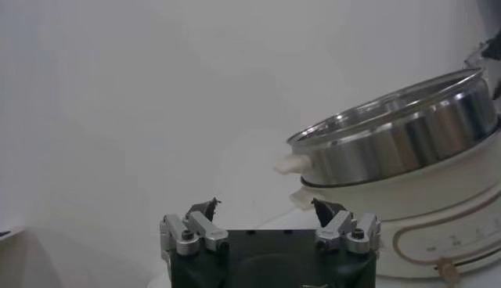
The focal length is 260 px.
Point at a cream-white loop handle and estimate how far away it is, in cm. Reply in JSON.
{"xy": [294, 163], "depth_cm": 37.3}
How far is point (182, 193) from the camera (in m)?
0.669
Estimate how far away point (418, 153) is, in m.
0.285
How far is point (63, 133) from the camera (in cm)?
59.9
